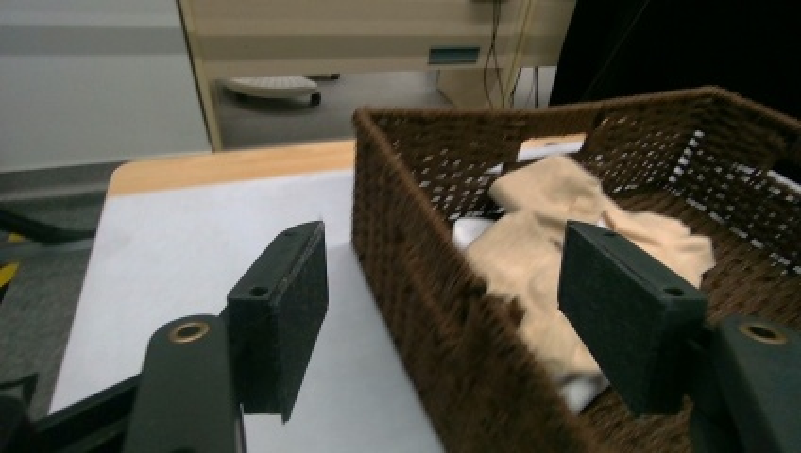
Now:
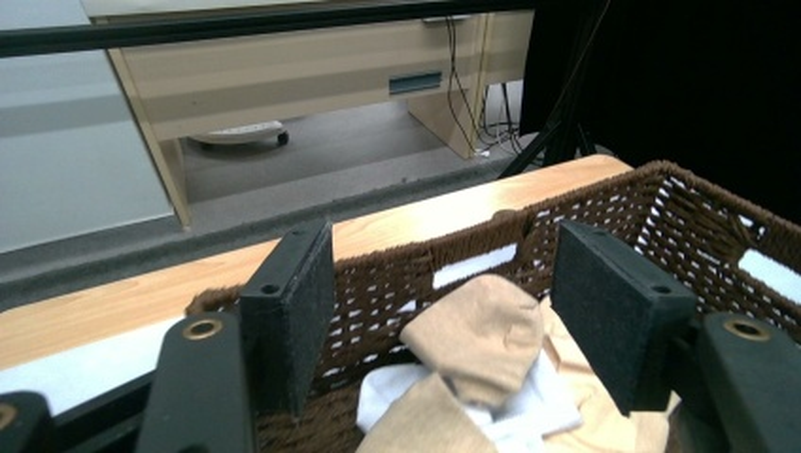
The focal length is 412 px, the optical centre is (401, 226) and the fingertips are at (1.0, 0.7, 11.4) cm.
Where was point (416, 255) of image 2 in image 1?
[514, 119]
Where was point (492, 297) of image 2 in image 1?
[564, 170]
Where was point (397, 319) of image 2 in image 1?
[486, 178]
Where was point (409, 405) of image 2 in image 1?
[503, 226]
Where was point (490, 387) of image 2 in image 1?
[562, 230]
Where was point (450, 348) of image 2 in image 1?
[530, 201]
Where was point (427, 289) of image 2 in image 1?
[514, 157]
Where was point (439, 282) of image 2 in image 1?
[522, 156]
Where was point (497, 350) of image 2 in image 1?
[565, 212]
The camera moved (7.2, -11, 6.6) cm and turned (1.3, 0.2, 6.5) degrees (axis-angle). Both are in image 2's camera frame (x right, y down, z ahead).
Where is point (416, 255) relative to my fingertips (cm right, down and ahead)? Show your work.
In image 1: (514, 119)
Lens distortion: small
Corrected for the turn = (514, 119) rotated by (-1.3, -0.2, -6.5) degrees = (500, 117)
Shift in y = 117 - 255 = -138 px
Pixels from centre = 117 - 226 = -109 px
Depth = (focal length * move down - pixels from centre * move ahead) / shift = (412 * (-11) - (-109) * 6.6) / (-138) = (-4532 - (-719.4)) / (-138) = -3812.6 / (-138) = 27.6 cm
Right of the camera = (x - centre x) * depth / focal length = (416 - 401) * 27.6 / 412 = 1.0 cm
Down from the camera = (y - centre y) * depth / focal length = (255 - 226) * 27.6 / 412 = 1.9 cm
Offset = (right, down, depth) - fingertips = (1.0, 1.9, 27.6) - (1.0, 0.7, 11.4) = (0.0, 1.2, 16.2) cm
Between the fingers? no
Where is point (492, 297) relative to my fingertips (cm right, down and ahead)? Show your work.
In image 1: (564, 170)
Lens distortion: small
Corrected for the turn = (564, 170) rotated by (-1.3, -0.2, -6.5) degrees = (555, 162)
Shift in y = 162 - 297 = -135 px
Pixels from centre = 162 - 226 = -64 px
Depth = (focal length * move down - pixels from centre * move ahead) / shift = (412 * (-11) - (-64) * 6.6) / (-135) = (-4532 - (-422.4)) / (-135) = -4109.6 / (-135) = 30.4 cm
Right of the camera = (x - centre x) * depth / focal length = (492 - 401) * 30.4 / 412 = 6.7 cm
Down from the camera = (y - centre y) * depth / focal length = (297 - 226) * 30.4 / 412 = 5.2 cm
Offset = (right, down, depth) - fingertips = (6.7, 5.2, 30.4) - (1.0, 0.7, 11.4) = (5.7, 4.5, 19.0) cm
Between the fingers? no
